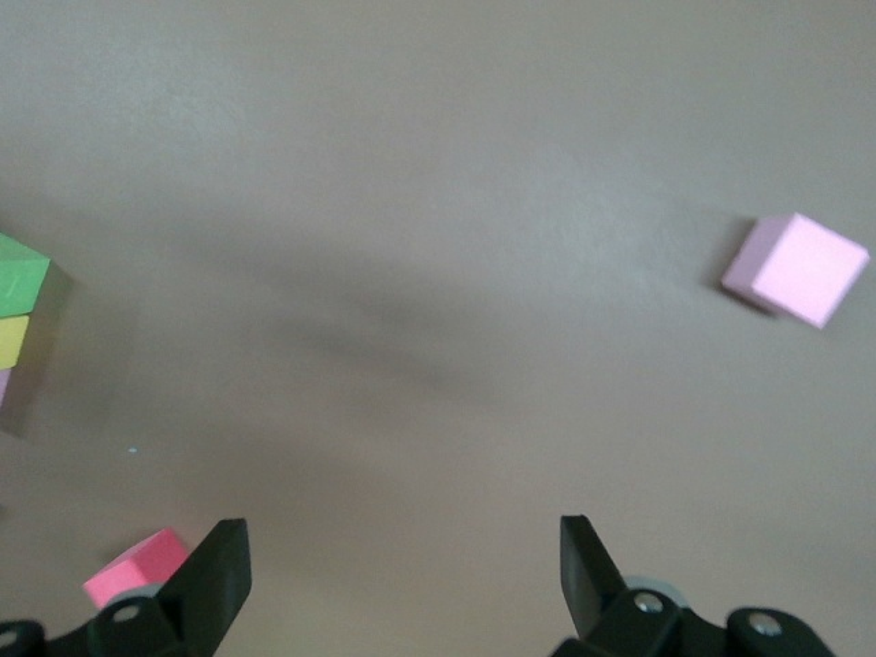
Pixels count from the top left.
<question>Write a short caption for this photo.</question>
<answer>Colored blocks near a robot gripper</answer>
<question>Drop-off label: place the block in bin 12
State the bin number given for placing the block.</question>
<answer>The block should go in bin 12.</answer>
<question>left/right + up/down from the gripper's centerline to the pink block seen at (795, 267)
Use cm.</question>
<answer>right by 27.5, then up by 8.0</answer>
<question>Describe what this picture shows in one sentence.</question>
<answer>Two black gripper fingers reach in from the bottom edge over a plain grey-beige surface with a few colored blocks, including pink, green and yellow ones.</answer>
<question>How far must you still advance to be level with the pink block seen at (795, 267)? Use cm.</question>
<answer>23.2</answer>
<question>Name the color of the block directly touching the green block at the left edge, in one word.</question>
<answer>Yellow</answer>
